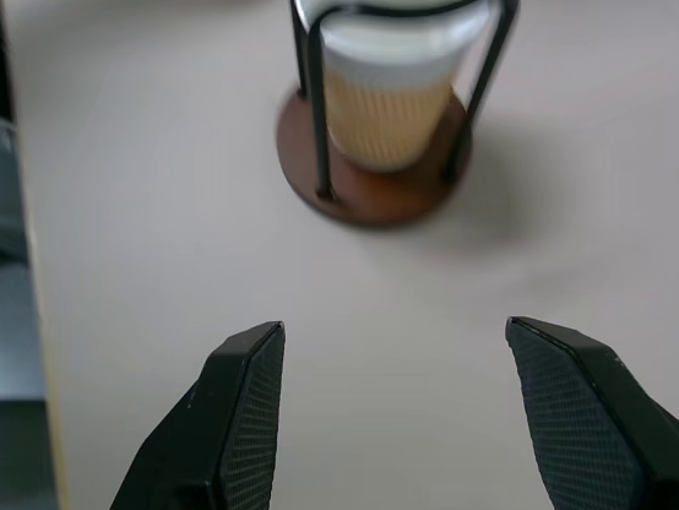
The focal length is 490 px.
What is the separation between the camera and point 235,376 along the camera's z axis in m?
0.073

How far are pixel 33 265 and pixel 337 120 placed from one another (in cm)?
16.7

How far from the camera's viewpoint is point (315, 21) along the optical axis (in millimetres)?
143

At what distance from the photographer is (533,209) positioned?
0.803 feet

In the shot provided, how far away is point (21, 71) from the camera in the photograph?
0.922ft

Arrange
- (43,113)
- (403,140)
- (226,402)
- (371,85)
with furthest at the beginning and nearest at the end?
(43,113) > (403,140) > (371,85) > (226,402)

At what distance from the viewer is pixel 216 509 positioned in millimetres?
60

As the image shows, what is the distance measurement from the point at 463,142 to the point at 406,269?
65 millimetres

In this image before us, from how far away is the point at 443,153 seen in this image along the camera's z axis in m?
0.250

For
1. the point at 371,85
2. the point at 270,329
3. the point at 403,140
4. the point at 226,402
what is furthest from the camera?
the point at 403,140

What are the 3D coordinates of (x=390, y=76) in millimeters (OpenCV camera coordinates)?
(18, -64, 174)

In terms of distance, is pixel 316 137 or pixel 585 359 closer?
pixel 585 359

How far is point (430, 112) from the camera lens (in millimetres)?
206

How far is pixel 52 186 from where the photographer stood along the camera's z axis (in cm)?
25.4

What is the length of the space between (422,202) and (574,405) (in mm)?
174

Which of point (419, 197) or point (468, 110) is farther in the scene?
point (419, 197)

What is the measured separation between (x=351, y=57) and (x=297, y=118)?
0.327ft

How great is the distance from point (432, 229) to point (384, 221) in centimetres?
2.5

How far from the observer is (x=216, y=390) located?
0.235 feet

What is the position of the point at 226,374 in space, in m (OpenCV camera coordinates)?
(-0.018, 0.019, 0.074)

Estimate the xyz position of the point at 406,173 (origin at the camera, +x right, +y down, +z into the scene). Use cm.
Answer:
(3.4, -4.2, 24.7)

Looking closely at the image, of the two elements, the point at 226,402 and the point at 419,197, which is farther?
the point at 419,197

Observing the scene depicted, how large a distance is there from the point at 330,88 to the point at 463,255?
0.103 m
